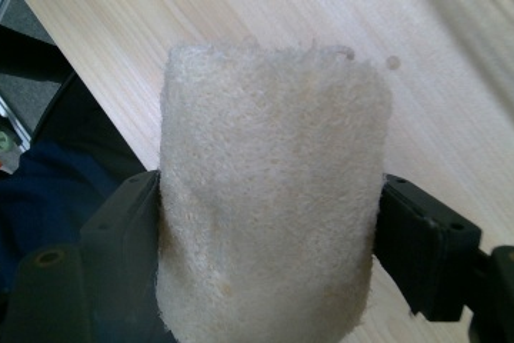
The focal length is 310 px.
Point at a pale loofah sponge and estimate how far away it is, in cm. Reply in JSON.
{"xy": [276, 115], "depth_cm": 6.5}
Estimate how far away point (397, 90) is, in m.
0.15
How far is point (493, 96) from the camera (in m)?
0.13
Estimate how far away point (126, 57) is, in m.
0.20
